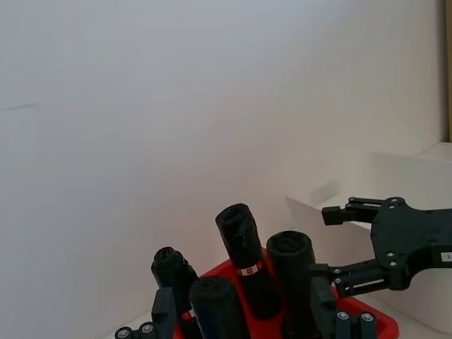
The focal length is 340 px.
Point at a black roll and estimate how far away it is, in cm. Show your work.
Pixel: (214, 299)
Edge pixels: (201, 329), (243, 314)
Apparent span = √((243 − 201)² + (329 − 314)²) = 45 px
Real span ≈ 3.8 cm
Depth = focal length × real span ÷ apparent span = 340 × 3.8 ÷ 45 = 28.7 cm
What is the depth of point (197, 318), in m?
0.28
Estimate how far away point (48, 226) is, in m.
0.45
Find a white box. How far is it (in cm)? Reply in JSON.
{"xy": [430, 184], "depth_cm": 50.5}
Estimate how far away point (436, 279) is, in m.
0.33
